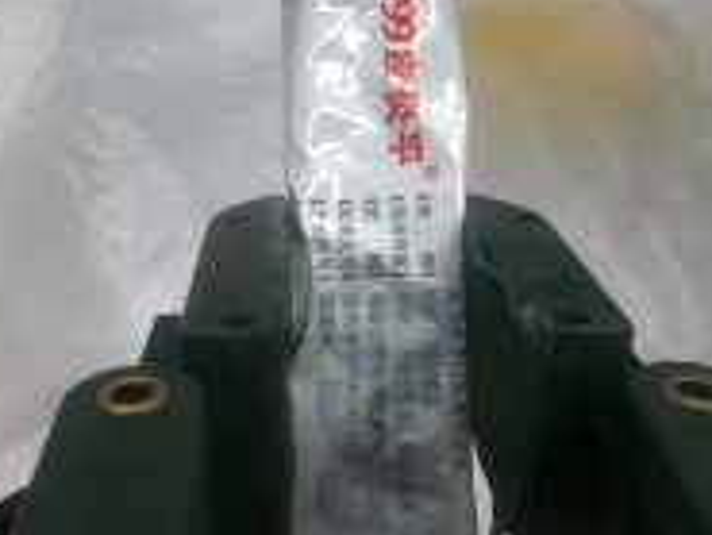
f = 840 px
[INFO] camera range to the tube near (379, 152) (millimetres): 90
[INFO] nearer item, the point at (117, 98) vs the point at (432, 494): point at (432, 494)
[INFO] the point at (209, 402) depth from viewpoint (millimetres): 80
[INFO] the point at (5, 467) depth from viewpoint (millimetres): 207
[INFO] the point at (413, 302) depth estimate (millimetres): 92
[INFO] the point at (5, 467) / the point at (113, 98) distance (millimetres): 144
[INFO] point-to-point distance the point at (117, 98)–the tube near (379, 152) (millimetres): 231
